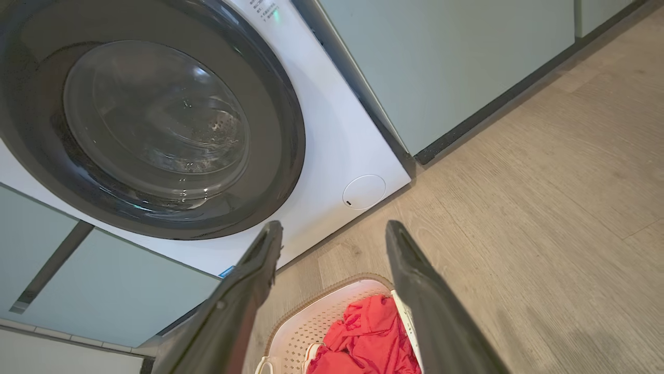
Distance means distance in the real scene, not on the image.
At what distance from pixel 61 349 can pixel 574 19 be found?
1732 millimetres

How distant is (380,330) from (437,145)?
43.8cm

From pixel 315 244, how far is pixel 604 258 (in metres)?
0.596

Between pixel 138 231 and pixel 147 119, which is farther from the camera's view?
pixel 138 231

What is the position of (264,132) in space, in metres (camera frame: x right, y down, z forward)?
(-0.118, -0.095, 0.470)

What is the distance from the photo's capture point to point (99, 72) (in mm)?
387

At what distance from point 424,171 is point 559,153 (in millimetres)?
283

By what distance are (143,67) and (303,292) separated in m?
0.611

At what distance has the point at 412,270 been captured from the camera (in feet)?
0.279

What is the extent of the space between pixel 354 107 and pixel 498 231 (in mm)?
374

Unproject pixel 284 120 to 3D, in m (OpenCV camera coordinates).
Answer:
(-0.079, -0.112, 0.449)

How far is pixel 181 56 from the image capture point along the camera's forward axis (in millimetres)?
391

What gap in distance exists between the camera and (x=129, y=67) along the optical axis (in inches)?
15.47

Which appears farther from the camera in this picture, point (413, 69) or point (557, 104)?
point (557, 104)

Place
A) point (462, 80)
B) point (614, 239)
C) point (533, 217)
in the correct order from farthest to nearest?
point (462, 80) > point (533, 217) > point (614, 239)

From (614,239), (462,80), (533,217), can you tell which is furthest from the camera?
(462,80)

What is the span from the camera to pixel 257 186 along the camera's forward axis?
0.535 meters

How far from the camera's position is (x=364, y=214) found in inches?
28.64

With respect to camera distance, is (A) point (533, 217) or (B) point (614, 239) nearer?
(B) point (614, 239)

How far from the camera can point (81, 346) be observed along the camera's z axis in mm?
870

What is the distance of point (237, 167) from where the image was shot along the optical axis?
53.0cm

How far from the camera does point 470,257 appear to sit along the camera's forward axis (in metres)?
0.499

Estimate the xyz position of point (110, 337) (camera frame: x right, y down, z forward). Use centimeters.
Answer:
(-77.6, 54.3, 87.6)
